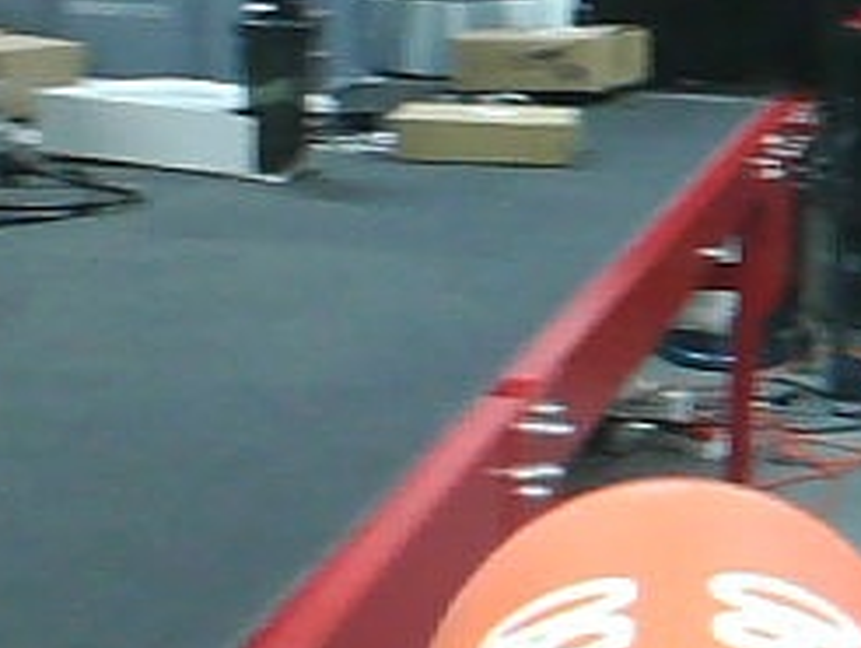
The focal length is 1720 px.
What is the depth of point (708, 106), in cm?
262.1
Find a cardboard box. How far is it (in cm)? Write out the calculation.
Location: (495, 61)
Opposite edges: (453, 61), (649, 61)
Span in the image = 649 - 453 = 196 px
Physical span ≈ 32.2 cm
Distance = focal length · physical span / span in the image = 1720 · 32.2 / 196 = 282.6 cm
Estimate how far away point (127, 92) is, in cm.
213.1
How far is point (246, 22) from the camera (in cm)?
198.2
